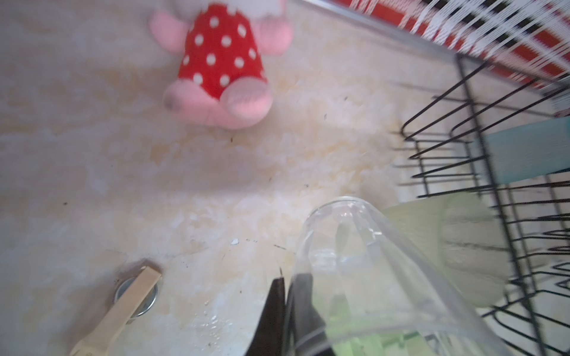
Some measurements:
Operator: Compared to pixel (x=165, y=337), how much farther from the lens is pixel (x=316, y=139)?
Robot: 9.1cm
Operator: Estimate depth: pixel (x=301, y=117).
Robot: 26.0cm
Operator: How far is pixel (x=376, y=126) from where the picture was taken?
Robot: 30.1cm
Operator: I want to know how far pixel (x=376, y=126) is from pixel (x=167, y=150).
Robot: 27.6cm
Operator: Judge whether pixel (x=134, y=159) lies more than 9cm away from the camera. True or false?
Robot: true
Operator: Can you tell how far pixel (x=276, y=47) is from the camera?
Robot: 19.5cm
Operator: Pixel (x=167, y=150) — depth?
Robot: 19.9cm
